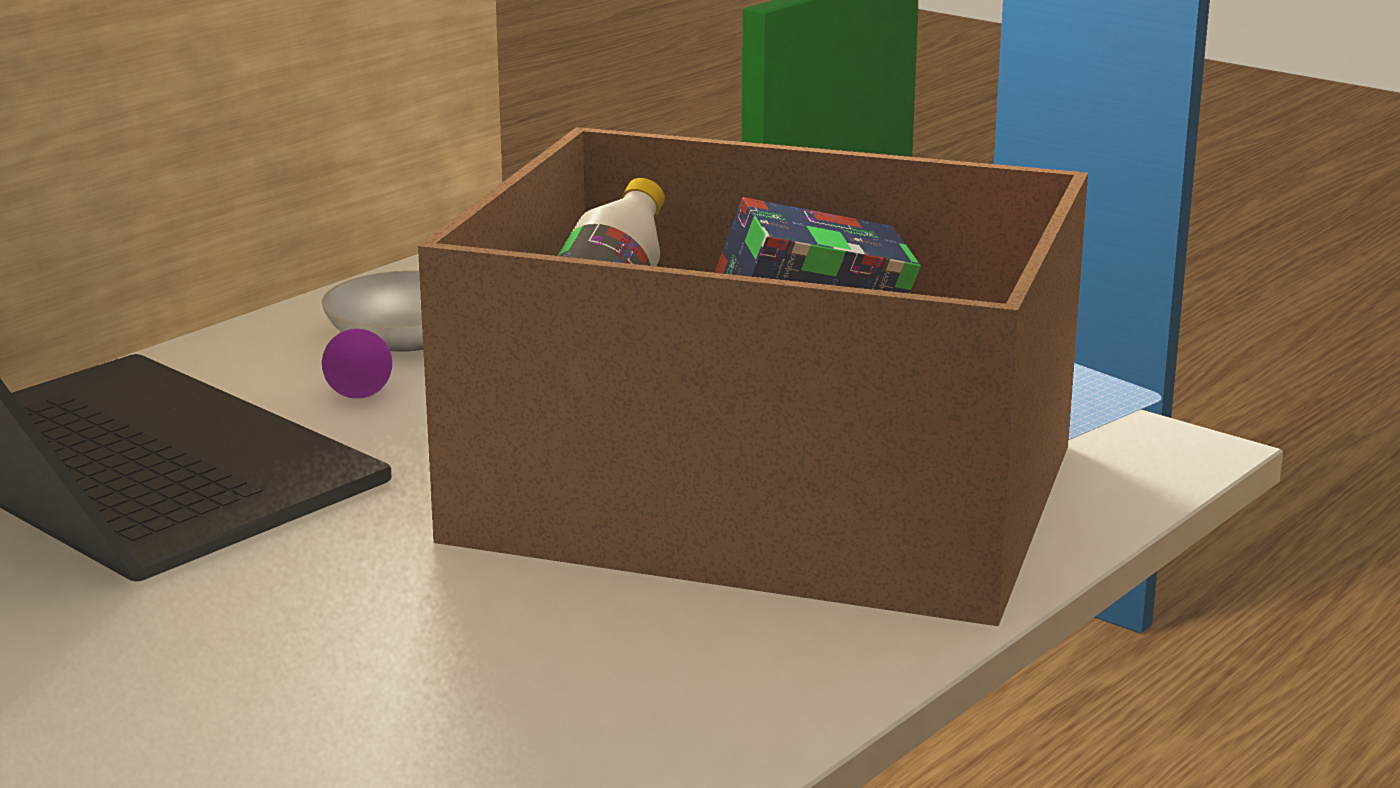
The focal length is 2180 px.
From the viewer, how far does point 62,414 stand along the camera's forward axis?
170.8 cm

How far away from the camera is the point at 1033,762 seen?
9.537ft

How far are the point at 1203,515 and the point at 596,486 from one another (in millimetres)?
455

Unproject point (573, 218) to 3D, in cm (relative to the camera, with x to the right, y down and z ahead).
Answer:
(-9.9, -13.7, 169.9)

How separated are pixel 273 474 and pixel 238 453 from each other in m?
0.05

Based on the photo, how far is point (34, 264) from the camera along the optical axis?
1.76 metres

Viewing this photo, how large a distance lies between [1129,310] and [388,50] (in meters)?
1.40

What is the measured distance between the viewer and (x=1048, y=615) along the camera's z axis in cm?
143.5

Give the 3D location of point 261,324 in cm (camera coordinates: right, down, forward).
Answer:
(-38.7, -6.1, 192.4)

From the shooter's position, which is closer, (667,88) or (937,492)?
(937,492)

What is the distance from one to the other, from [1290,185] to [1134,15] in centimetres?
249.8

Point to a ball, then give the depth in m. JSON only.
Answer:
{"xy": [357, 363], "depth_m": 1.735}

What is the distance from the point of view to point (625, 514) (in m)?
1.47

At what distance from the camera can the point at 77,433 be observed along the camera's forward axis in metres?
1.68

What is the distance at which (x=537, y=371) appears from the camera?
1.45 metres

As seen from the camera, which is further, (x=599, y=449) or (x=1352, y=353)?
(x=1352, y=353)

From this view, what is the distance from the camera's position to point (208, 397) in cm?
174.1

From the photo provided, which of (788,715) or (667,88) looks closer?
(788,715)
